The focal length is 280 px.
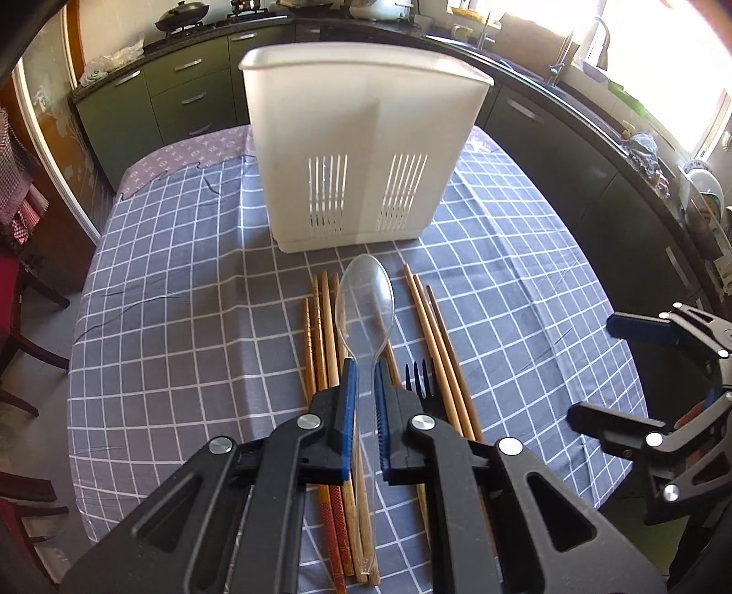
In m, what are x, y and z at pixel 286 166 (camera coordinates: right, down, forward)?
(-0.046, -0.080, 0.151)

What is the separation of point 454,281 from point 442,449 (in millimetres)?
188

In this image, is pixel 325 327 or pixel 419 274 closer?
pixel 325 327

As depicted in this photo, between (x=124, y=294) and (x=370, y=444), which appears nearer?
(x=370, y=444)

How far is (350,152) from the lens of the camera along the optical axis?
0.499 feet

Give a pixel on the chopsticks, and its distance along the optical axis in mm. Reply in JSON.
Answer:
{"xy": [320, 329], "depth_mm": 200}

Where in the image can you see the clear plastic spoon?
(365, 302)

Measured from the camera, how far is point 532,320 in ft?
0.74

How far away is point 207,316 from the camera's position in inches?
7.72

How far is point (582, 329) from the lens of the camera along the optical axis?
231mm

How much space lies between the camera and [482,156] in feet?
1.18

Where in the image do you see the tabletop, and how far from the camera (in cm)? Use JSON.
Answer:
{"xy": [183, 320], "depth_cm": 19.2}

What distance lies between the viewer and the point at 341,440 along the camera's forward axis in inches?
2.97

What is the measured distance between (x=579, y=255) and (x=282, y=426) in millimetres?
382

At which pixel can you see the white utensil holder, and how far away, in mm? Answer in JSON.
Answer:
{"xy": [362, 137], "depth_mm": 144}

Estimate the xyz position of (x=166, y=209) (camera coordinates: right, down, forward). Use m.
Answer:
(-0.220, -0.100, 0.246)

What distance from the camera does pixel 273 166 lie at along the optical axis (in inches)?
5.85

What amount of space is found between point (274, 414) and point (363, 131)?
18.4 cm

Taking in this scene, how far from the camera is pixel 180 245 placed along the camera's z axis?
0.739 ft

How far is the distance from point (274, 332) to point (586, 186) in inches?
31.98

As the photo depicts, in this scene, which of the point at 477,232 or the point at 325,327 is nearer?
the point at 325,327
